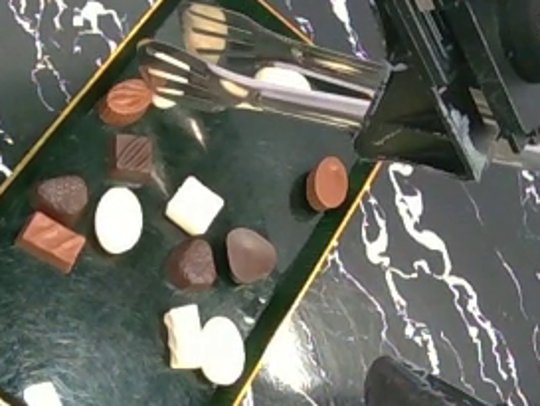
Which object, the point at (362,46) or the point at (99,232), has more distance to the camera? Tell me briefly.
The point at (362,46), it's more distant.
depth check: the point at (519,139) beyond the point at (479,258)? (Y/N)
N
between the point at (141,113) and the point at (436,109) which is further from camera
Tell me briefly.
That would be the point at (141,113).
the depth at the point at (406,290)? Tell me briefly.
It's about 547 mm away.
